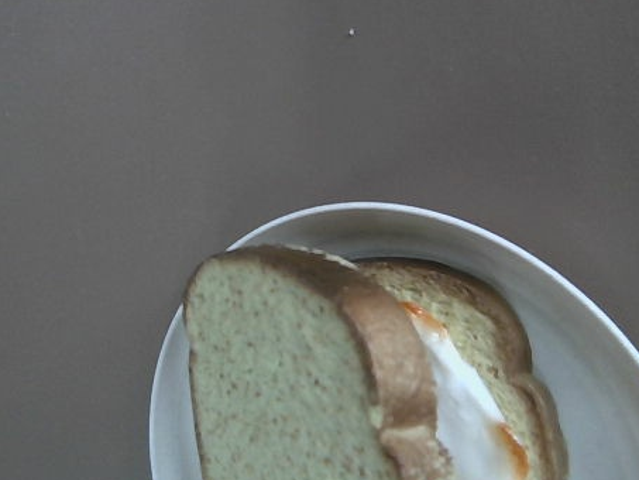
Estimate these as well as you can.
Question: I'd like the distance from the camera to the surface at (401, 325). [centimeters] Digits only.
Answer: 14.2

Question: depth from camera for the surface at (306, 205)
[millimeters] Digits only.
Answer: 251

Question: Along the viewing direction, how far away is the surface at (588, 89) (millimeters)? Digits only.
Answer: 194

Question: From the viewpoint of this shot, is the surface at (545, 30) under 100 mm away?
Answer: no

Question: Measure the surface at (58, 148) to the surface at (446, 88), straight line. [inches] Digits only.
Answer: 7.9

